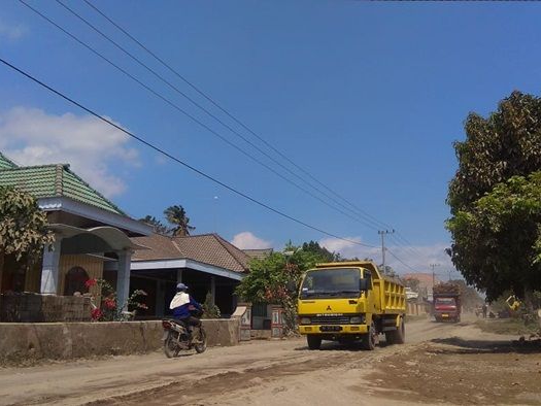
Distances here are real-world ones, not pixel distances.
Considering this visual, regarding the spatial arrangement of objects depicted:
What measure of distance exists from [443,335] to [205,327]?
18.3 m

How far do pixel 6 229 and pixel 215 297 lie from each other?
90.9 ft

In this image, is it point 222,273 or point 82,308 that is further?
point 222,273

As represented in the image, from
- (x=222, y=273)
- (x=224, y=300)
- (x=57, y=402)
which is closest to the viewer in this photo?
(x=57, y=402)

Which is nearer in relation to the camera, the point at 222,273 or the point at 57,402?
the point at 57,402

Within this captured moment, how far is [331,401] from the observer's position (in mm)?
7672

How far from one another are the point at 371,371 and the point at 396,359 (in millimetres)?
3234

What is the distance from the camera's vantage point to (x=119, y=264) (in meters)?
21.2

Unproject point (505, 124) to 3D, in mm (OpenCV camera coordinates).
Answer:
(8036, -2696, 18772)

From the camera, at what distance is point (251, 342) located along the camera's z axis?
74.8 feet

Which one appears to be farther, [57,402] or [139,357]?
[139,357]

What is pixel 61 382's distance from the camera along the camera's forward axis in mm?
9364

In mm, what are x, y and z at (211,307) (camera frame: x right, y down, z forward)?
(-2794, 4992, 26742)

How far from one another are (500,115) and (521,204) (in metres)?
4.75

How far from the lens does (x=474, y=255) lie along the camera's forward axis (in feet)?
58.1

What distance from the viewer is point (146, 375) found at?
33.8ft

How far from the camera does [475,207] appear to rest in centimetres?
1764

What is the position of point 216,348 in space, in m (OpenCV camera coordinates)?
(-1.69, 4.62, 17.74)

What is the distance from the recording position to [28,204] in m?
13.1

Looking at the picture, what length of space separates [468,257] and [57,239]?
43.1ft

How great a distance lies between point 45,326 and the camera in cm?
1254

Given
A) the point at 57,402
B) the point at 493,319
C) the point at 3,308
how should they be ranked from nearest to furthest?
the point at 57,402
the point at 3,308
the point at 493,319

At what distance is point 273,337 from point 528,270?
12.4m
